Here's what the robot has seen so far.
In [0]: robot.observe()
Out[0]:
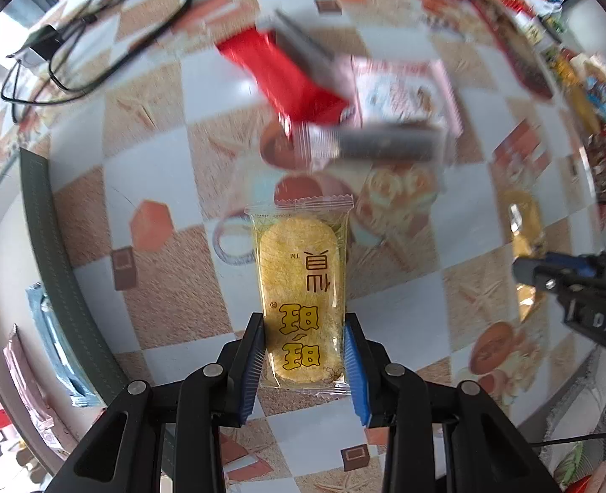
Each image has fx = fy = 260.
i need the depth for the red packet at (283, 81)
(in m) Somewhere near 0.141 m.
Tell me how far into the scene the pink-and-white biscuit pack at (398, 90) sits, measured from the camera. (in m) That's 0.151 m.
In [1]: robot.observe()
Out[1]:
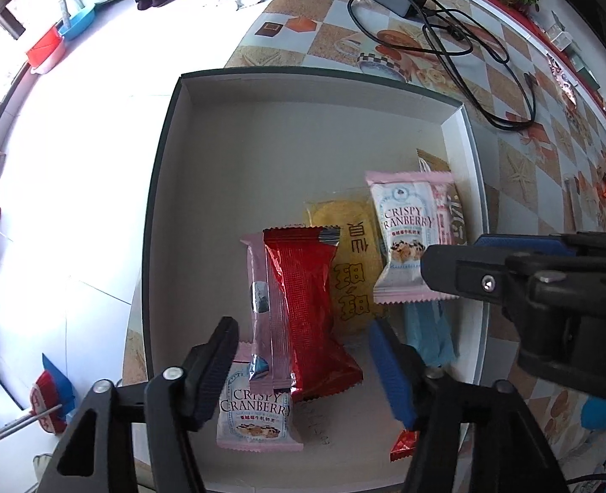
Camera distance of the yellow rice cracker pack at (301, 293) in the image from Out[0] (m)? It's roughly 0.108 m from the lens.
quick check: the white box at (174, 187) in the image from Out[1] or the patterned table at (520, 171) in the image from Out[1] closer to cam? Closer: the white box
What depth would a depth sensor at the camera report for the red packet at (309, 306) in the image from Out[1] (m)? Somewhere near 0.133 m.
